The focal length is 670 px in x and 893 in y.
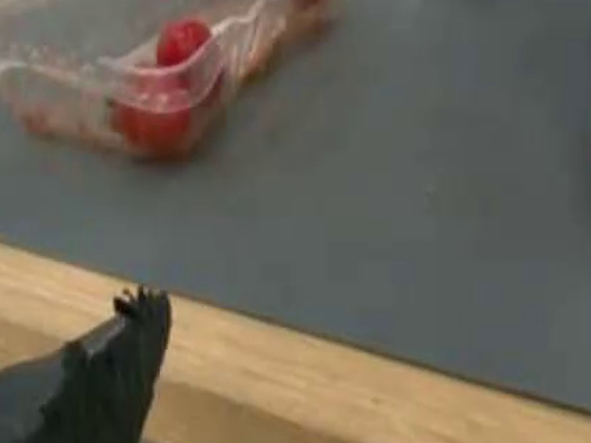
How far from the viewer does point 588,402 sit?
16.7 cm

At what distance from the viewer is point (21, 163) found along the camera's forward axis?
26.4 cm

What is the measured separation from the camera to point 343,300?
0.662 feet

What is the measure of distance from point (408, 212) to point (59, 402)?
0.163 meters

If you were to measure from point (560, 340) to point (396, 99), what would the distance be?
0.142m

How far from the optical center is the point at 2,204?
0.245 m

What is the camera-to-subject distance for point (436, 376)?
17.8 centimetres

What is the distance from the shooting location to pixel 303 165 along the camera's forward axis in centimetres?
26.1

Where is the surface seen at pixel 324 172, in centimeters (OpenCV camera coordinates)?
(1.2, -1.4, 25.8)

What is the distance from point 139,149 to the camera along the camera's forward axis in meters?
0.266

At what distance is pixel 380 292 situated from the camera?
204 mm

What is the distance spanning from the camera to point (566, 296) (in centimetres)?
19.9

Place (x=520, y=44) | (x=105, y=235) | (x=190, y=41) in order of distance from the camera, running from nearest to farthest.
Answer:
1. (x=105, y=235)
2. (x=190, y=41)
3. (x=520, y=44)

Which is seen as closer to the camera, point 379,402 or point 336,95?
point 379,402

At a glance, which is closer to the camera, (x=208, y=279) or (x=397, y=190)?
(x=208, y=279)

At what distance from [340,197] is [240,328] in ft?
0.215

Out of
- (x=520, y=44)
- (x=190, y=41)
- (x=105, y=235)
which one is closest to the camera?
(x=105, y=235)

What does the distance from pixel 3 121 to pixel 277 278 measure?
141 mm

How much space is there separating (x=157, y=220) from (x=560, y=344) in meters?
0.135

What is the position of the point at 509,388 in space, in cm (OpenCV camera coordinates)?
(5.7, 3.3, 17.2)

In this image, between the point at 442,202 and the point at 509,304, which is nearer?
the point at 509,304

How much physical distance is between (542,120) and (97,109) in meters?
0.183

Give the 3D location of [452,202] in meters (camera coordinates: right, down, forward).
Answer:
(0.057, -0.005, 0.240)
